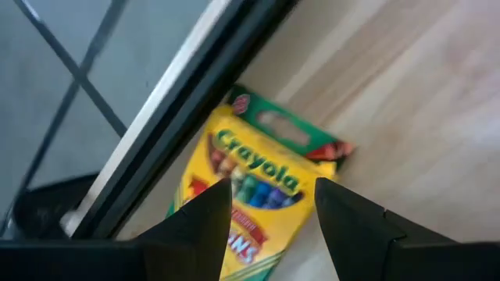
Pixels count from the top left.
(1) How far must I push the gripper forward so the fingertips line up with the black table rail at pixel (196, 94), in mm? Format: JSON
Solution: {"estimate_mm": 33}
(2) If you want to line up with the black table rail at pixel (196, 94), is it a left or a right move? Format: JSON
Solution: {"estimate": "left"}
